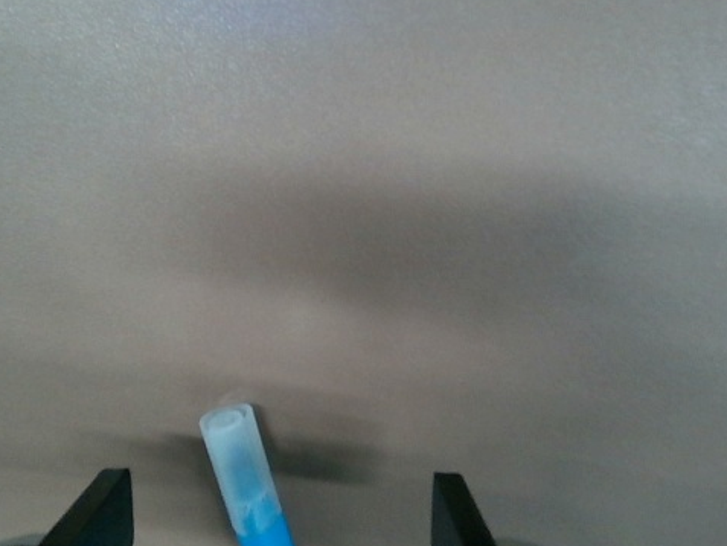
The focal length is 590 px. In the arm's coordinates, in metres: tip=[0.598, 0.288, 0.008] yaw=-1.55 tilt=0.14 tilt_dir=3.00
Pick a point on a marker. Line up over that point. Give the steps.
Marker: pixel (255, 517)
Going straight down, the gripper lands at: (290, 472)
Offset right in the image ≈ -0.010 m
Offset up in the image ≈ -0.009 m
Image right, in the arm's axes = (cos(yaw), sin(yaw)) = (cos(-1.55), sin(-1.55)) = (0.021, -1.000)
Image up, in the arm's axes = (-sin(yaw), cos(yaw)) = (1.000, 0.021)
Move = offset right × image right + offset up × image up = -0.010 × (0.021, -1.000) + (-0.009) × (1.000, 0.021) = (-0.009, 0.010) m
Target = tip + move = (0.598, 0.288) + (-0.009, 0.010) = (0.589, 0.298) m
Distance to move = √((-0.009)² + 0.010²) = 0.013 m
Lined up before the move (within 0.02 m)? 0.013 < 0.02, so yes
